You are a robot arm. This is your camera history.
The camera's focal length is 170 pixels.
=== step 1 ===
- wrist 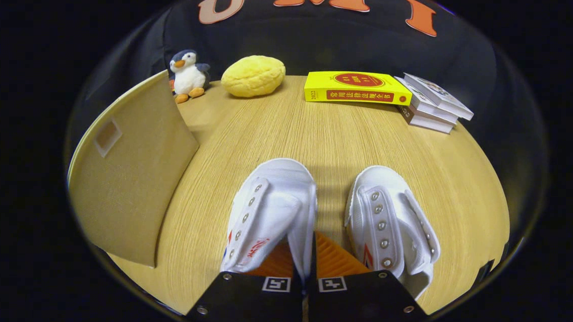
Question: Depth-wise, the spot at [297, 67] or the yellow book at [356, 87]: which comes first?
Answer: The yellow book at [356, 87] sits closer.

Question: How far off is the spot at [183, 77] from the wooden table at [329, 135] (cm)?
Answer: The distance is about 51.0 centimetres.

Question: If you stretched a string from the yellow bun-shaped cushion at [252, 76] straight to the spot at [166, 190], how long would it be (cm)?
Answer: approx 32.6 centimetres

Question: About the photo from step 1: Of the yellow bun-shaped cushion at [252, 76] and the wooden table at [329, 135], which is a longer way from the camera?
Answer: Looks like the yellow bun-shaped cushion.

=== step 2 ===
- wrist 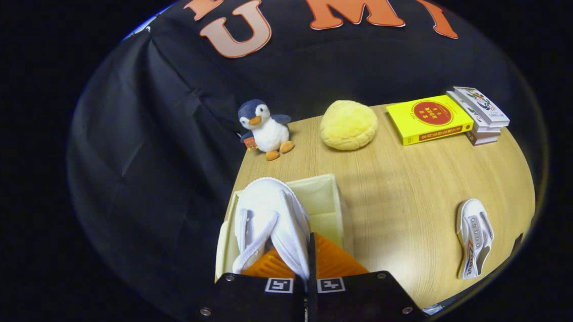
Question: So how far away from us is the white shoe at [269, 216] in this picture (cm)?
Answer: Approximately 12.9 centimetres.

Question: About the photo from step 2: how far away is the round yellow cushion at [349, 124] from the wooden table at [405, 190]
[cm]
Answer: Close to 23.6 centimetres.

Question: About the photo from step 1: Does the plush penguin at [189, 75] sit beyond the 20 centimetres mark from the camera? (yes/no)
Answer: yes

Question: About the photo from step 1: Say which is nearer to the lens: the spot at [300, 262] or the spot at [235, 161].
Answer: Pretty sure it's the spot at [300, 262].

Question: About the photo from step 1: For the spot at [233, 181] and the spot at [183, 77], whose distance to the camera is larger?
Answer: I'd go with the spot at [183, 77].

